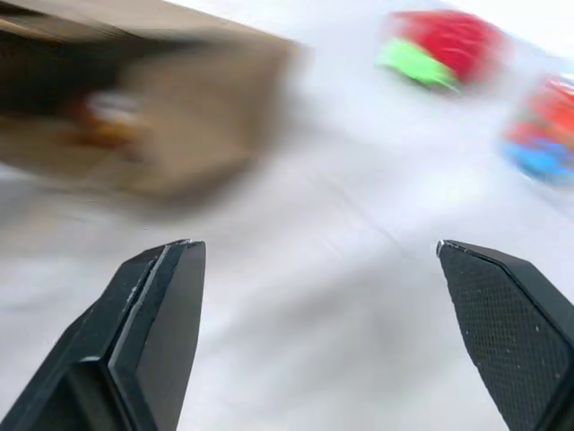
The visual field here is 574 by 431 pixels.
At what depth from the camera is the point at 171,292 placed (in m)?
0.07

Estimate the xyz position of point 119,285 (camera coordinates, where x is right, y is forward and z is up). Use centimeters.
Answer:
(-3.1, 6.8, -1.3)

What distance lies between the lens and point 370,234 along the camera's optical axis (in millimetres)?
251

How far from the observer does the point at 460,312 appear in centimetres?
9.1

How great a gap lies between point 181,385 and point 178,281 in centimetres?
2.2

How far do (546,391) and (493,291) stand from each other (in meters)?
0.02

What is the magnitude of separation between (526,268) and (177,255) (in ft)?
0.25

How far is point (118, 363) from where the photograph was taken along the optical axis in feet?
0.18

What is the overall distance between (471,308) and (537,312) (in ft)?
0.07

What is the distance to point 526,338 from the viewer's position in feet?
0.22

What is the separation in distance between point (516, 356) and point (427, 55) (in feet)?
1.23

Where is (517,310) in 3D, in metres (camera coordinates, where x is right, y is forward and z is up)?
(0.046, 0.069, -0.019)

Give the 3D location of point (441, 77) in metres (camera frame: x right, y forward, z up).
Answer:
(0.172, 0.376, 0.149)

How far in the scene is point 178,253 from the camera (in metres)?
0.08

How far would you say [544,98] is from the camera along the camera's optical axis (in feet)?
0.87

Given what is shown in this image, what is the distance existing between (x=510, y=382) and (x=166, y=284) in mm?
72

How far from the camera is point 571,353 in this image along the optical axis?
0.06m

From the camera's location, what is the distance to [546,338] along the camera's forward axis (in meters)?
0.06
